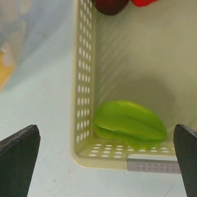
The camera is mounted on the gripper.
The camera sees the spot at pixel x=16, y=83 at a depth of 361 mm.
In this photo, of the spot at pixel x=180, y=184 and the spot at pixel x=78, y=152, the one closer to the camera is the spot at pixel x=78, y=152.
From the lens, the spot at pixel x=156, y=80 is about 327 mm away.
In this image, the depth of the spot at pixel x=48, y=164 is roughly 353 mm.
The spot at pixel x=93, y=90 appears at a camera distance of 338 mm.
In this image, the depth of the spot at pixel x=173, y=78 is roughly 323 mm.
